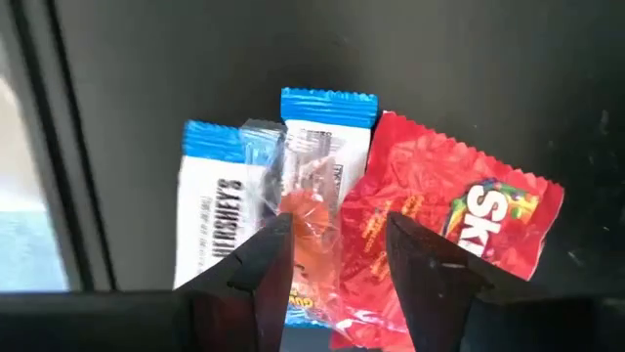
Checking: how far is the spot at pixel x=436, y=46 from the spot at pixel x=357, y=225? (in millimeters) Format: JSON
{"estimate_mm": 69}

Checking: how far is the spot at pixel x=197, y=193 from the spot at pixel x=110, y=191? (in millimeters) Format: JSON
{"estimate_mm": 42}

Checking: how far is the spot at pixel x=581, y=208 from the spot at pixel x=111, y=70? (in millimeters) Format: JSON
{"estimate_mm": 188}

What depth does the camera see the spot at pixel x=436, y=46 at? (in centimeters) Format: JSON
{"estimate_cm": 11.2}

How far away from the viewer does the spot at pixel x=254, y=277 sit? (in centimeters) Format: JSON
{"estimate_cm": 6.3}

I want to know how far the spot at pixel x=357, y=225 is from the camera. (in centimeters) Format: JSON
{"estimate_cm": 11.2}

